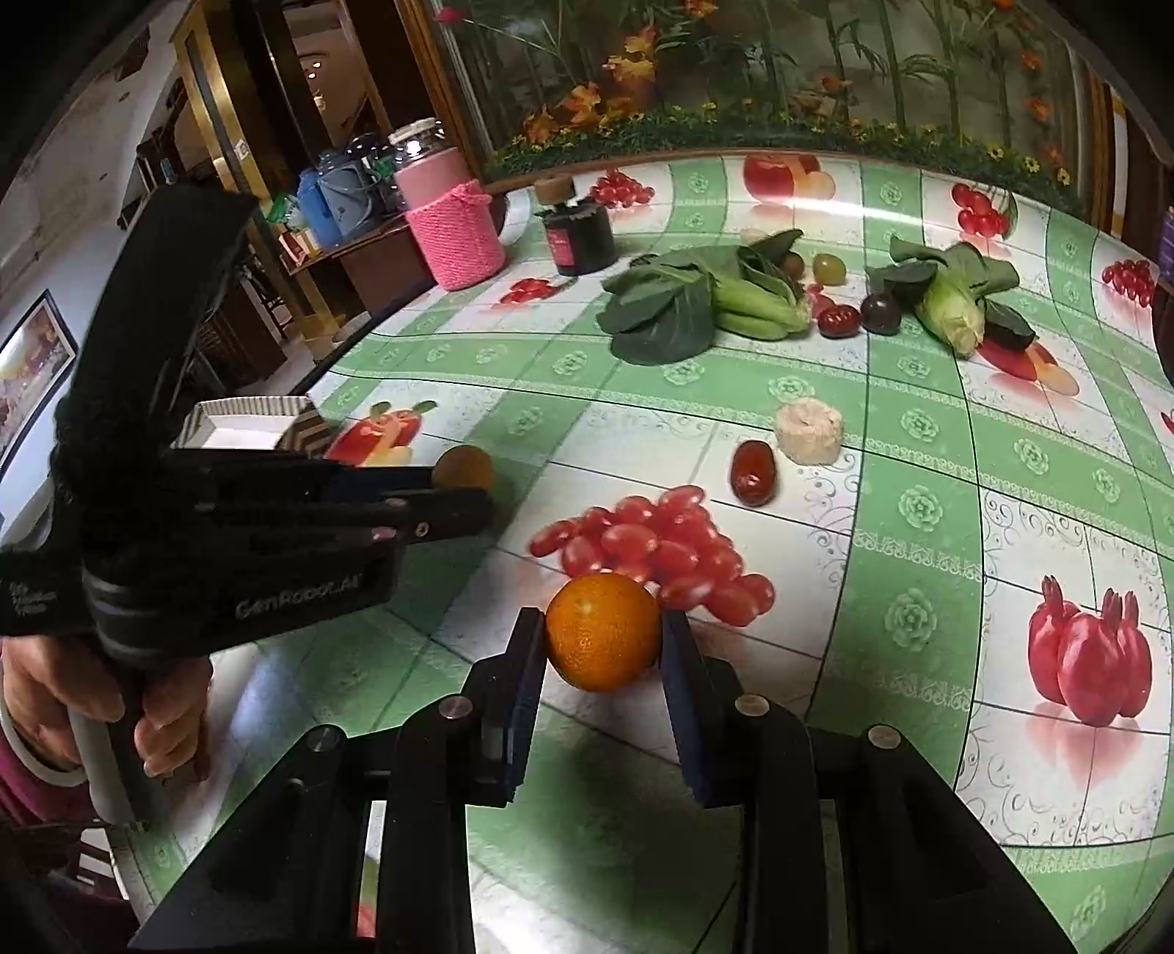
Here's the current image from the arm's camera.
- Would a student be correct in claiming the camera is closer to the beige chunk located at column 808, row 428 than to the small orange located at column 601, row 621?
- No.
- Dragging both straight at the camera, does the small orange located at column 601, row 621 reach it before the beige chunk?
- Yes.
- Is pulling the small orange located at column 601, row 621 to the right in the photo a way to move it away from the beige chunk?
- No.
- Moving sideways at a steady speed, the beige chunk would exit the picture quickest by heading which way, left or right?
- Right.
